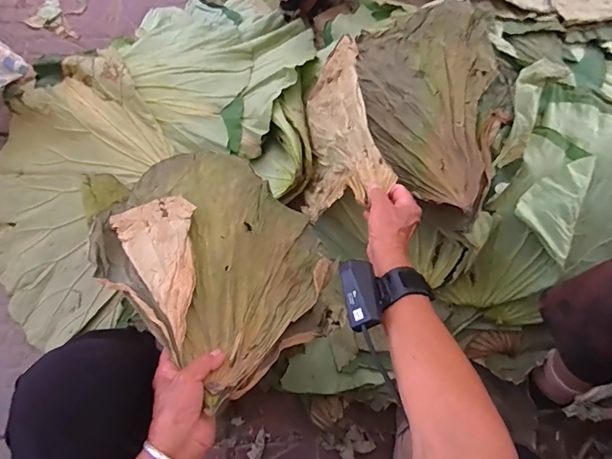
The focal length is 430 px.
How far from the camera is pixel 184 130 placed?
85.4cm

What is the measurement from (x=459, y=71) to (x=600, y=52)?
0.291 metres

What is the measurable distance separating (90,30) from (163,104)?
1.377 feet

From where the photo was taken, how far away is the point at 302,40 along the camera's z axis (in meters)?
0.912

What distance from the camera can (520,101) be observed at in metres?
0.661

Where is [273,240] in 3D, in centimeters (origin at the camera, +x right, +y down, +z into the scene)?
(-4.4, 1.6, 59.4)

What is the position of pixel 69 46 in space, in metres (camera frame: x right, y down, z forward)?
(-0.588, -0.456, 1.070)

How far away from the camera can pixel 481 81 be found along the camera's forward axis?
26.65 inches

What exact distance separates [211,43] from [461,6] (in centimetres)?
54.7

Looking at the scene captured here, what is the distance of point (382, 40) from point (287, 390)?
648mm

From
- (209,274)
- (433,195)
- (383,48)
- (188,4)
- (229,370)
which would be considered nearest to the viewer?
(229,370)

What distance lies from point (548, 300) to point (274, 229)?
0.434m

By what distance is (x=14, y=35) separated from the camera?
1.042 meters

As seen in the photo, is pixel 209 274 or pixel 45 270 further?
pixel 45 270

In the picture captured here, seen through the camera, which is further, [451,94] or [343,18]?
[343,18]

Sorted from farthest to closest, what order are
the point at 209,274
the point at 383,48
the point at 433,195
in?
the point at 383,48 → the point at 433,195 → the point at 209,274

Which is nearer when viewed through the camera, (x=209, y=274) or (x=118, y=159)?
(x=209, y=274)

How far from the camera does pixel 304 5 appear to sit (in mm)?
1029

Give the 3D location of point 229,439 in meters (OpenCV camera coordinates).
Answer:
(-0.139, 0.383, 0.784)

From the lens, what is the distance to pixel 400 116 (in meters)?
0.712

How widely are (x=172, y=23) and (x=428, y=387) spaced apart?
104.3 centimetres

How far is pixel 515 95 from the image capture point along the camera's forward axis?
0.664 metres

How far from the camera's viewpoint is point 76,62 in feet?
2.799
